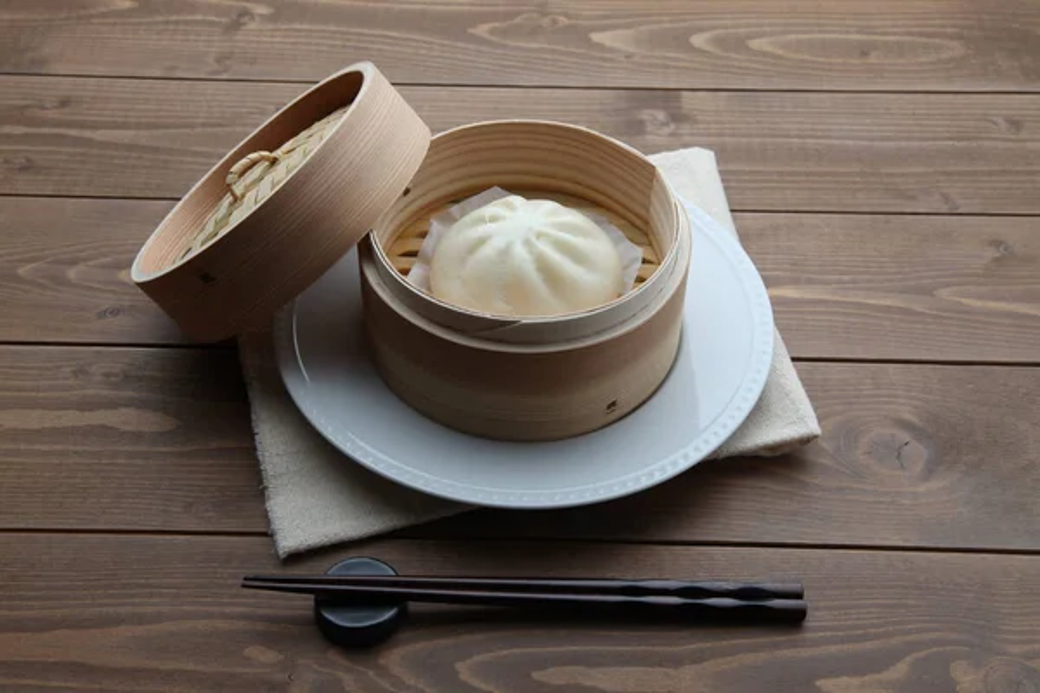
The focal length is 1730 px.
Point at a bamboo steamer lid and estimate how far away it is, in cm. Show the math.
Pixel: (281, 205)
Edge pixels: (163, 309), (403, 101)
Span in pixels = sqrt((403 - 163)**2 + (309 - 101)**2) = 318 px
Real span ~ 13.8 cm
Distance = focal length * real span / span in pixels = 1730 * 13.8 / 318 = 75.1 cm
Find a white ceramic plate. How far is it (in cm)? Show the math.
Pixel: (539, 466)
Edge pixels: (304, 411), (765, 380)
Span in pixels = sqrt((765 - 304)**2 + (411 - 380)**2) = 462 px
Real span ~ 20.7 cm
Distance = focal length * real span / span in pixels = 1730 * 20.7 / 462 = 77.5 cm
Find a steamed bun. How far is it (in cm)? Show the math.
Pixel: (526, 260)
Edge pixels: (432, 259), (621, 264)
Span in pixels = sqrt((621 - 432)**2 + (264 - 259)**2) = 189 px
Real span ~ 8.4 cm
Distance = focal length * real span / span in pixels = 1730 * 8.4 / 189 = 76.9 cm
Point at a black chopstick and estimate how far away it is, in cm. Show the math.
Pixel: (565, 600)
Edge pixels: (243, 584), (805, 615)
Span in pixels = sqrt((805 - 243)**2 + (615 - 584)**2) = 563 px
Real span ~ 23.3 cm
Distance = focal length * real span / span in pixels = 1730 * 23.3 / 563 = 71.6 cm
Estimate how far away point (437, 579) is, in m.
0.72
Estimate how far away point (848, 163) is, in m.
0.94
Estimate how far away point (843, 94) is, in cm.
98.9
